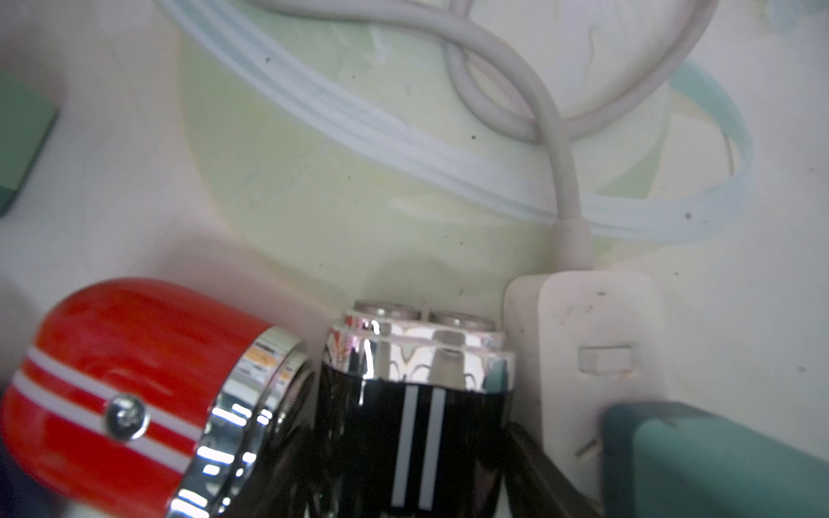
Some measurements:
Getting the TCP in line with the white power strip takes five centimetres to the right and four centimetres up.
